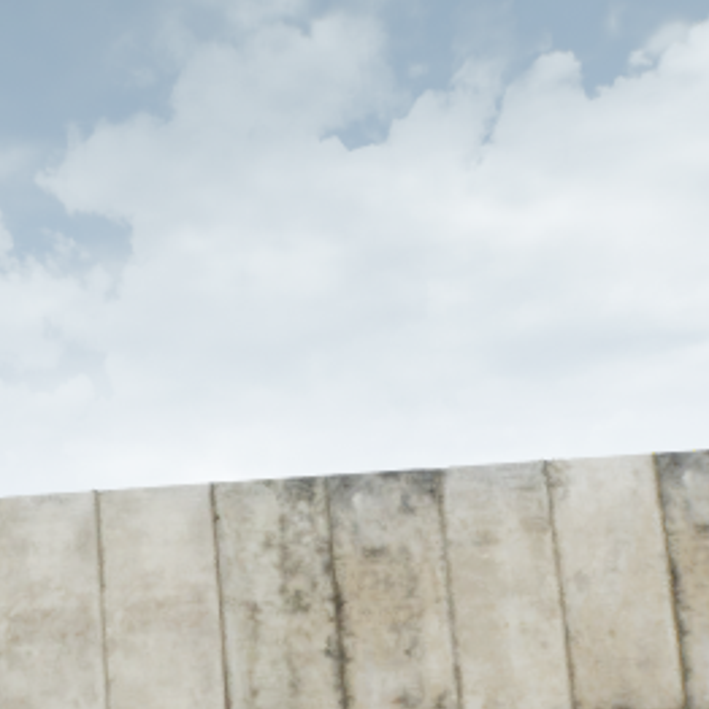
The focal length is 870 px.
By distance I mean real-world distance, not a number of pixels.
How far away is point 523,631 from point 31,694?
5235mm

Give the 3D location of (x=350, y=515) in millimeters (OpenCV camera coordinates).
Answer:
(-80, 1799, 9232)

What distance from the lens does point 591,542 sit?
9634 millimetres

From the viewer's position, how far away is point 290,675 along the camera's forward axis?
874 cm

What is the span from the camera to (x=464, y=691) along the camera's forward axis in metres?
9.02

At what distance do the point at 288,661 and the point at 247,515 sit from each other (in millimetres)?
1592

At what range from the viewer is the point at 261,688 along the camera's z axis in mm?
8653

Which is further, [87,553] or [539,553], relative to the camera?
[539,553]

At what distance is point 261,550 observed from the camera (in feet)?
29.5

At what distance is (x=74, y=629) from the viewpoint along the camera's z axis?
27.7 feet

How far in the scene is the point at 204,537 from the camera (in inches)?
350

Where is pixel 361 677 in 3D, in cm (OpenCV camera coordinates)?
(5, 347, 886)

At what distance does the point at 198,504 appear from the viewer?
29.4 ft

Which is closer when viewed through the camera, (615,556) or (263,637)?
(263,637)

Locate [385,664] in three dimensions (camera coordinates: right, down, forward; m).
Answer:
(0.30, 3.34, 8.93)

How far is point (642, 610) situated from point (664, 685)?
83cm

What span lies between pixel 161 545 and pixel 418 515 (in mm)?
2782

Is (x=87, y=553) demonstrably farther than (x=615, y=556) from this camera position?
No

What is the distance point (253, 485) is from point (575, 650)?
3.89 meters

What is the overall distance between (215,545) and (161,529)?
1.97 feet

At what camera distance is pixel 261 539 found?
8999 millimetres
